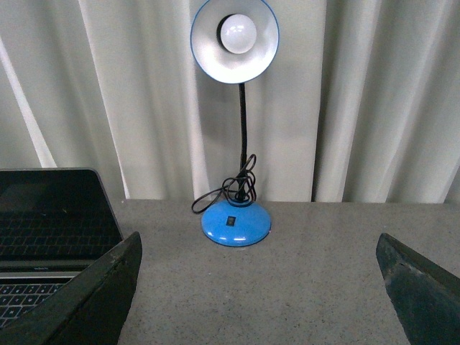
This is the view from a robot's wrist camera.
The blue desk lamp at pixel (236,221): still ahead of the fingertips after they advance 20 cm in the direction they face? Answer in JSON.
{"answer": true}
